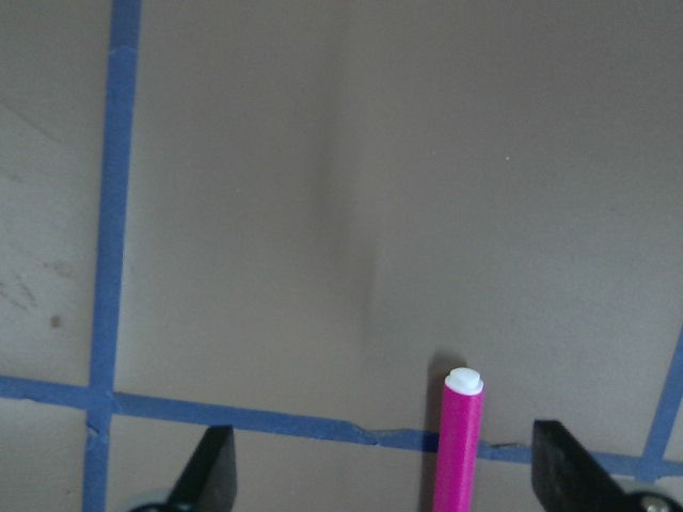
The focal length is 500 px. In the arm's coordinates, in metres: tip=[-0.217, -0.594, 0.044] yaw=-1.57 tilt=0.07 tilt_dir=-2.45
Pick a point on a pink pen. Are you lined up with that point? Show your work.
Pink pen: at (463, 389)
Where the gripper would land: (367, 377)
Error right in the picture ≈ 0.037 m
Error up in the picture ≈ -0.002 m
Picture right, in the arm's axes = (cos(yaw), sin(yaw)) = (cos(-1.57), sin(-1.57)) = (0.001, -1.000)
Picture up, in the arm's axes = (-sin(yaw), cos(yaw)) = (1.000, 0.001)
Move = error right · picture right + error up · picture up = 0.037 · (0.001, -1.000) + (-0.002) · (1.000, 0.001) = (-0.002, -0.037) m
Goal = tip + move = (-0.217, -0.594) + (-0.002, -0.037) = (-0.219, -0.631) m
Distance to move = √((-0.002)² + (-0.037)²) = 0.037 m
Lined up (within 0.02 m)? 0.037 ≥ 0.02, so no
